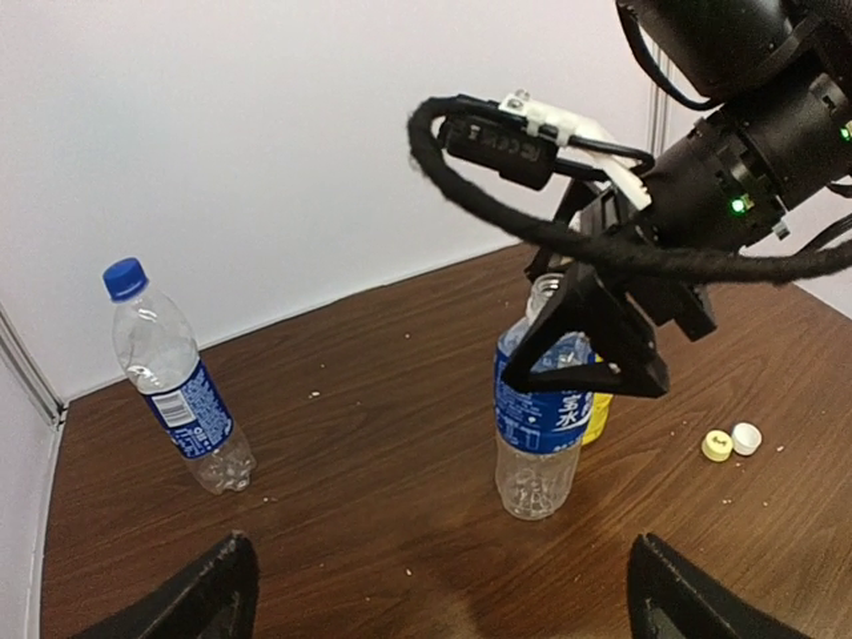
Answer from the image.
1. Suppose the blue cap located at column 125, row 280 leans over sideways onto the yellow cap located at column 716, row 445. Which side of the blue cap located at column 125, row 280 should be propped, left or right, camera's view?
Right.
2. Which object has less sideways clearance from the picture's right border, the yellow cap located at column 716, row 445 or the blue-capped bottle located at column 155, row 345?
The yellow cap.
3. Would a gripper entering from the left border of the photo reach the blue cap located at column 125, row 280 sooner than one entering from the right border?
Yes.
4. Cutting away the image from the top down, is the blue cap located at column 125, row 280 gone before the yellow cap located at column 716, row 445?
Yes.
